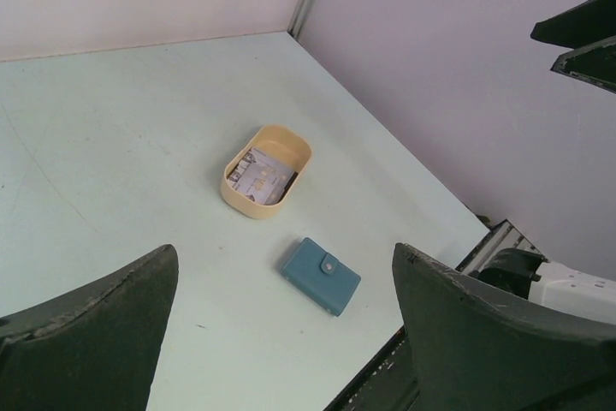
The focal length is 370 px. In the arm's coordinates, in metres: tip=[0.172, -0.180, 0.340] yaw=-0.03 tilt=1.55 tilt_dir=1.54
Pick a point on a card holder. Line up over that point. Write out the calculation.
Card holder: at (315, 271)
Going straight down, the gripper lands at: (183, 402)
Error right in the picture ≈ 0.154 m
Error up in the picture ≈ 0.175 m
Picture right, in the arm's axes = (cos(yaw), sin(yaw)) = (cos(-0.03), sin(-0.03)) = (1.000, -0.030)
Picture up, in the arm's axes = (-sin(yaw), cos(yaw)) = (0.030, 1.000)
Move = error right * picture right + error up * picture up = 0.154 * (1.000, -0.030) + 0.175 * (0.030, 1.000) = (0.159, 0.170) m
Goal = tip + move = (0.172, -0.180) + (0.159, 0.170) = (0.331, -0.010) m
Distance to move = sqrt(0.159^2 + 0.170^2) = 0.233 m
Lined up already (within 0.02 m)? 0.233 >= 0.02, so no
